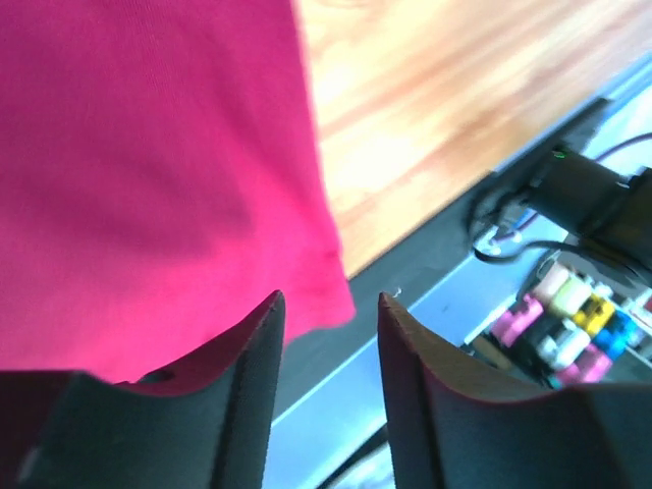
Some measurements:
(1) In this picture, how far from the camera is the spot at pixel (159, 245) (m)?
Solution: The depth is 0.144 m.
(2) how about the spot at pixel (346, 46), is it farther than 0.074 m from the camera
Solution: Yes.
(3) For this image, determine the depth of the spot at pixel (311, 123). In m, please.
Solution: Its depth is about 0.152 m.
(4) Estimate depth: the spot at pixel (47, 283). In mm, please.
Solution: Approximately 124 mm.
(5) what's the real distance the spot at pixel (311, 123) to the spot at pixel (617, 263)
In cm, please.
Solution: Approximately 28.2 cm.
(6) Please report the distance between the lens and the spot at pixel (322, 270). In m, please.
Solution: About 0.220 m from the camera.
